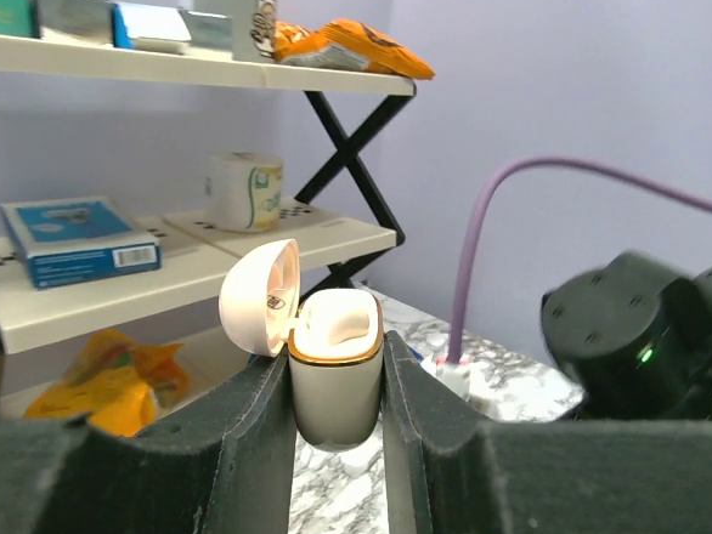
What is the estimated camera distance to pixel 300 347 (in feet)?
0.35

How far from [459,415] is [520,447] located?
51mm

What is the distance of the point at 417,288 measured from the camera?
3.388ft

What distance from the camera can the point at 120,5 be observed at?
37.9 centimetres

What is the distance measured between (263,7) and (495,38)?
17.21 inches

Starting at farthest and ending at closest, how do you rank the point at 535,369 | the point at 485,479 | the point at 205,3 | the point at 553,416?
the point at 535,369 → the point at 553,416 → the point at 205,3 → the point at 485,479

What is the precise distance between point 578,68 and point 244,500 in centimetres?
81.5

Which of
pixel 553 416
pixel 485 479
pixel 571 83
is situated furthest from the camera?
pixel 571 83

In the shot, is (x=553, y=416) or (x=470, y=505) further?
(x=553, y=416)

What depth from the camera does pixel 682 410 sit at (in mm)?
230

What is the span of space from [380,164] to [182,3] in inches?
21.92

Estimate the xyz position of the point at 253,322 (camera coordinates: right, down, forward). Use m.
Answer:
(-0.022, 0.012, 0.101)

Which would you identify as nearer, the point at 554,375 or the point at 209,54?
the point at 209,54

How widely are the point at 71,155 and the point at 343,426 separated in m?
0.64

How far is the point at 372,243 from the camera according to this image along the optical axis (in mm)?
645

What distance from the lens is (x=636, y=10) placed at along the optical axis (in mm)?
661

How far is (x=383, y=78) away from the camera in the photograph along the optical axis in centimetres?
56.5

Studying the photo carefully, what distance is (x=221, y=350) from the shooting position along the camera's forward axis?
73.7 centimetres

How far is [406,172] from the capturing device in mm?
991

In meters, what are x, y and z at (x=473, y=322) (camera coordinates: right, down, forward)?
(0.236, 0.111, 0.953)

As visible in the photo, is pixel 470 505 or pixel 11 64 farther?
pixel 11 64

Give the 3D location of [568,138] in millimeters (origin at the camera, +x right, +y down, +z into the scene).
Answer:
(338, -204, 756)

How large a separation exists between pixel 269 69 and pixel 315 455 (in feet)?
1.43
